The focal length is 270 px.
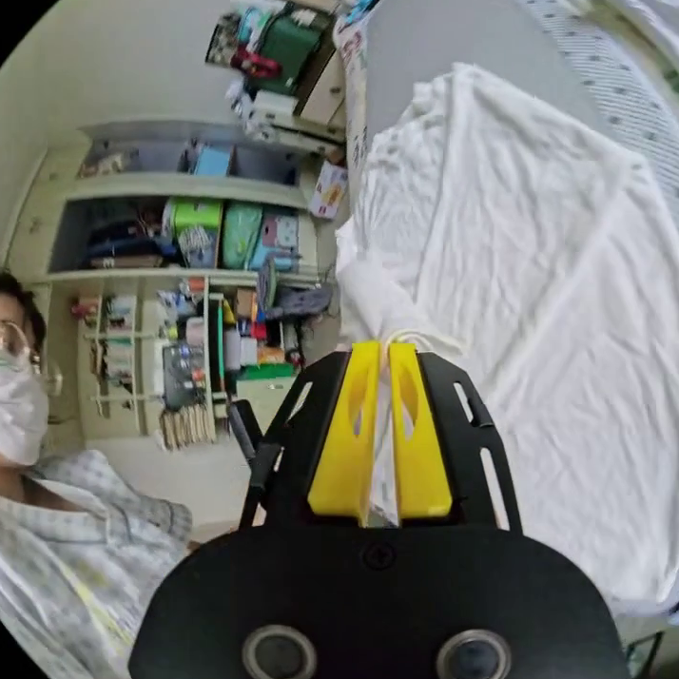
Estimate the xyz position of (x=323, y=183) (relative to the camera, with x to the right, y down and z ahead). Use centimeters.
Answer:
(-12.2, -96.1, 151.2)

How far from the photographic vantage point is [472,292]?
9.59 inches

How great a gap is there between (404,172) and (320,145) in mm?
1462

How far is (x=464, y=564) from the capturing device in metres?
0.037

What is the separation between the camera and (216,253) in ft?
5.720

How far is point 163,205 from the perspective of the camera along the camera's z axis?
1704 millimetres

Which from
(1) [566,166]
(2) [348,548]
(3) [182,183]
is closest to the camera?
(2) [348,548]

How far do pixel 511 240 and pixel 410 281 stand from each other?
5.94 inches

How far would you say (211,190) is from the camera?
1.618m

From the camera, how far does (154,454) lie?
1848 mm

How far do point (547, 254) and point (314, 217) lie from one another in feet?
6.727

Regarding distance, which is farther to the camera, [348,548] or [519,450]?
[519,450]

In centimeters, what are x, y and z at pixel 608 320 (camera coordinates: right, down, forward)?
(19.9, -1.7, 13.5)

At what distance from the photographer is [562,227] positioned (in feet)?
0.532

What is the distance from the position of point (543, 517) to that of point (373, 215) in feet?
1.653

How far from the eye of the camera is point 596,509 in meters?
0.123

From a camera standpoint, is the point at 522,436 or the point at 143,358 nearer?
the point at 522,436

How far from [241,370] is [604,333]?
2.080m

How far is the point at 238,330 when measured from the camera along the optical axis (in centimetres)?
203.2

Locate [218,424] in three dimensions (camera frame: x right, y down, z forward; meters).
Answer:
(-0.861, 0.577, 1.738)

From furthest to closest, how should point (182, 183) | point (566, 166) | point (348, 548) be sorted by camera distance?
point (182, 183) → point (566, 166) → point (348, 548)

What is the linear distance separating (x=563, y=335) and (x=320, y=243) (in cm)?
190.8

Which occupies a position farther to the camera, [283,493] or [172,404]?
[172,404]
